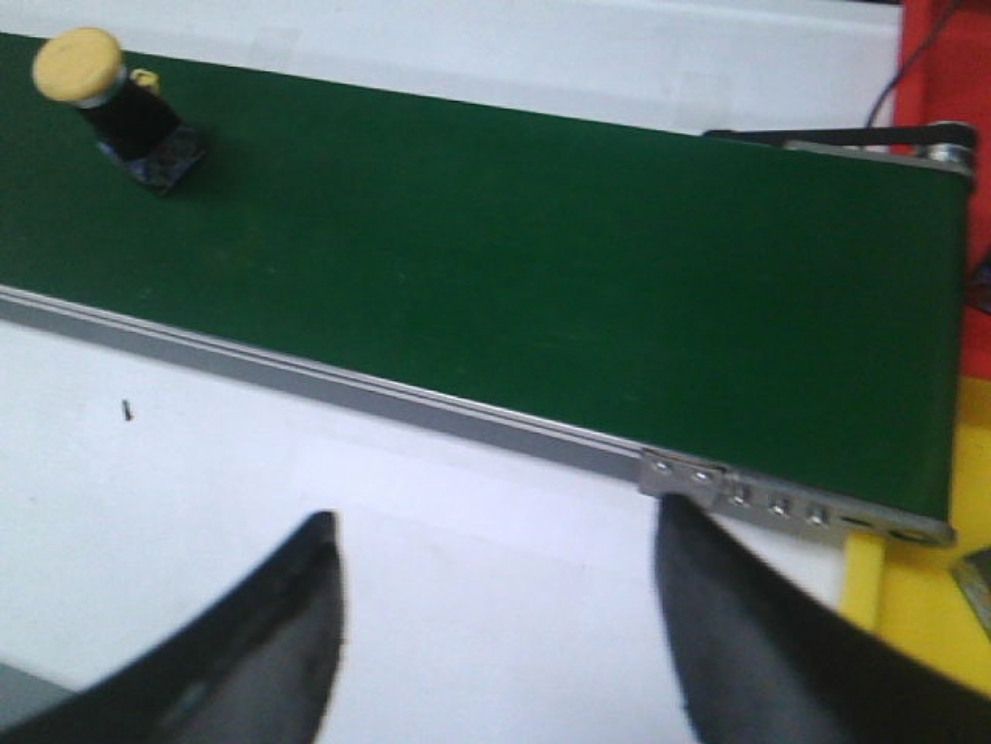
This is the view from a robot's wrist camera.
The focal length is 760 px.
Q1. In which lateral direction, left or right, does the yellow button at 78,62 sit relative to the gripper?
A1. left

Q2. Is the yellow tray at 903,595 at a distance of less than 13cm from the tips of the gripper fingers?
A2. nope

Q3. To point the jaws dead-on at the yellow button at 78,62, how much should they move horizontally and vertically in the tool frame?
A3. 17.9cm left, 7.3cm up

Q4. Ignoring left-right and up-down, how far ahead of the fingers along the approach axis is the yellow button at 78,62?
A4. 25.8cm

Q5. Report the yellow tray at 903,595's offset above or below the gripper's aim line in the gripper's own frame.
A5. 13.9cm down

